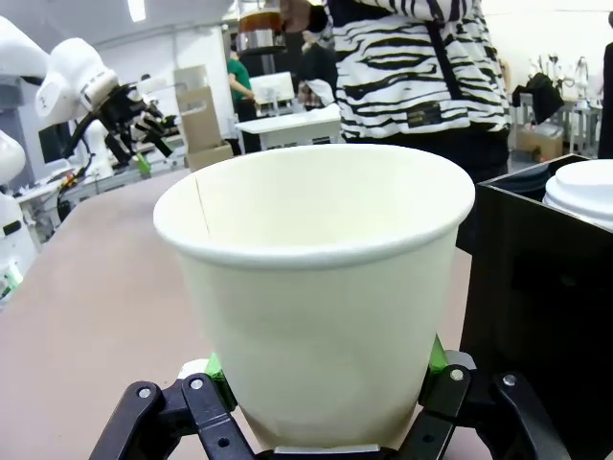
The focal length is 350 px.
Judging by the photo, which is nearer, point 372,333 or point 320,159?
point 372,333

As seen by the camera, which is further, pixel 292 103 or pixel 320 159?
pixel 292 103

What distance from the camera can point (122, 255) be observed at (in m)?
0.48

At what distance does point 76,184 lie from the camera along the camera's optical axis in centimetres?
198.0

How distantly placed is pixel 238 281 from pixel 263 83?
5280 mm

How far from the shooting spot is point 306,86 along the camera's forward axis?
3.32m

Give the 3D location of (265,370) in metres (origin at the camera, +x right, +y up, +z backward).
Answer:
(-0.009, -0.030, -0.076)

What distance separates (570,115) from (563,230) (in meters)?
4.88

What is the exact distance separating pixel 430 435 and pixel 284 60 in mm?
6281

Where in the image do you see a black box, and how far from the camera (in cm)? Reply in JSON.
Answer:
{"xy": [533, 288], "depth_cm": 12.6}

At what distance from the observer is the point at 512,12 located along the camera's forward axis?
3840 millimetres

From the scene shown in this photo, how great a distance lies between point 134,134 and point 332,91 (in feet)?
8.83

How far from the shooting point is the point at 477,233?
15.1 centimetres

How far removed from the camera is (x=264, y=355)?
7.3 centimetres

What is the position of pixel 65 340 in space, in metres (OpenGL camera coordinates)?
(-0.257, -0.110, -0.297)

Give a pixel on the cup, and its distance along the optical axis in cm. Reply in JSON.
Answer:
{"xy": [320, 288], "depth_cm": 6.0}

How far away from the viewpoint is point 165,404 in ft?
0.30

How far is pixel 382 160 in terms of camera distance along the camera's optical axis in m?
0.12
